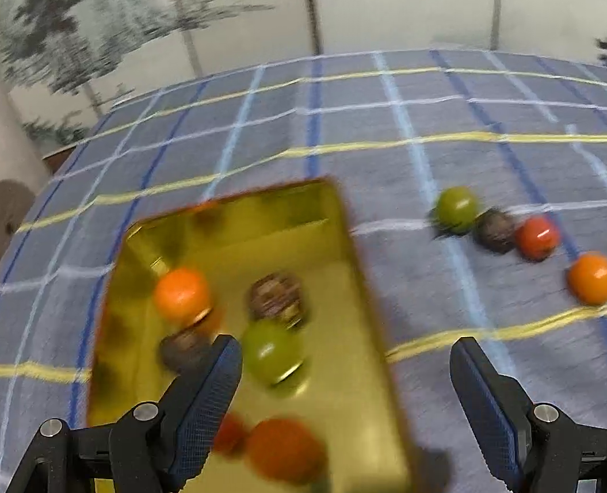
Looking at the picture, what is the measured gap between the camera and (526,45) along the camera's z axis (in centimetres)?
73.0

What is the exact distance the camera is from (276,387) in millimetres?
211

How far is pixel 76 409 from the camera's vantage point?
217mm

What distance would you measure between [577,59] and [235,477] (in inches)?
46.27

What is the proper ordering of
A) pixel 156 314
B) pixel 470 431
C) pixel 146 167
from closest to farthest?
pixel 470 431 < pixel 156 314 < pixel 146 167

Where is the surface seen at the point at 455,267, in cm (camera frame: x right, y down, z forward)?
(11.1, 1.6, 24.2)

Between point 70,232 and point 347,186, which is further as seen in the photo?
point 70,232

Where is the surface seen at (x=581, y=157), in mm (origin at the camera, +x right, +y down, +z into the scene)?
(307, -102, 296)

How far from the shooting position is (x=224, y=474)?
17.8cm

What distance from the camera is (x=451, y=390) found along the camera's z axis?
185 millimetres

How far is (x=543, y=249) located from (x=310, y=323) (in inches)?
7.01

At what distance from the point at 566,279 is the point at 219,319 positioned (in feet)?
0.863

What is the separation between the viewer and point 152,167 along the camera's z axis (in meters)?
0.416

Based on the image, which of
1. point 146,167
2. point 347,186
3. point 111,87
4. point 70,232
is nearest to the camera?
point 347,186

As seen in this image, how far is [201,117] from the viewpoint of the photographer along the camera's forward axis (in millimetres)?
483

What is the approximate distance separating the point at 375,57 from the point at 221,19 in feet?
2.121

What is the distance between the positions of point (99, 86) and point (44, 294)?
120.4 centimetres

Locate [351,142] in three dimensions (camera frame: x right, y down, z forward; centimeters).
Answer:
(5.0, -11.2, 36.6)

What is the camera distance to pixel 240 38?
937mm

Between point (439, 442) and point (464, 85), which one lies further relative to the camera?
point (464, 85)

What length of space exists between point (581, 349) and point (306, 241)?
0.733 feet

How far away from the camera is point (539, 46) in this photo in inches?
28.07

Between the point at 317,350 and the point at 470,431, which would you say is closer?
the point at 470,431
